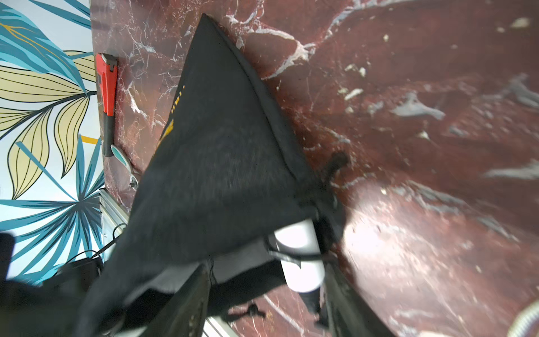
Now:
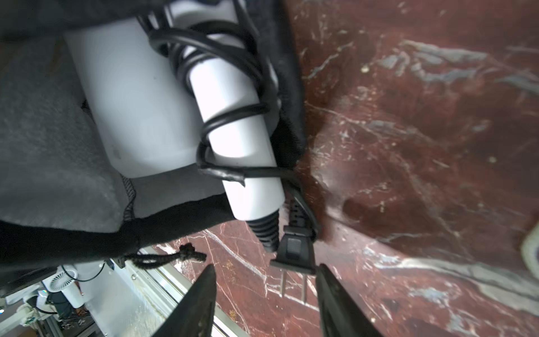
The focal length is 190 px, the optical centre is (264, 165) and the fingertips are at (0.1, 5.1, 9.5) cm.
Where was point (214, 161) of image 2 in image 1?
[278, 246]
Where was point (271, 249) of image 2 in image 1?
[314, 311]
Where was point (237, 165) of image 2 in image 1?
[296, 253]
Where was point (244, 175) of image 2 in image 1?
[300, 260]
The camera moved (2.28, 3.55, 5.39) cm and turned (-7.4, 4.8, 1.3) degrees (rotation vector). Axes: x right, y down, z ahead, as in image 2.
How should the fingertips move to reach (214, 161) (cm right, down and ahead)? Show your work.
In image 1: (278, 246)
Lens distortion: small, but non-square pixels can throw off triangulation
Depth ≈ 9.9 cm
Right of the camera = (x − centre x) × depth / focal length = (214 − 264) × 9.9 / 190 = -2.6 cm
Down from the camera = (y − centre y) × depth / focal length = (161 − 165) × 9.9 / 190 = -0.2 cm
Offset = (right, down, depth) − fingertips = (-2.6, -0.2, 9.9) − (0.1, 5.1, 9.5) = (-2.7, -5.3, 0.4) cm
Between the fingers? no
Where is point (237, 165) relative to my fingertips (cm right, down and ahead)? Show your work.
In image 1: (296, 253)
Lens distortion: small, but non-square pixels can throw off triangulation
Depth ≈ 9.6 cm
Right of the camera = (x − centre x) × depth / focal length = (237 − 264) × 9.6 / 190 = -1.4 cm
Down from the camera = (y − centre y) × depth / focal length = (165 − 165) × 9.6 / 190 = 0.0 cm
Offset = (right, down, depth) − fingertips = (-1.4, 0.0, 9.6) − (0.1, 5.1, 9.5) = (-1.5, -5.1, 0.1) cm
Between the fingers? no
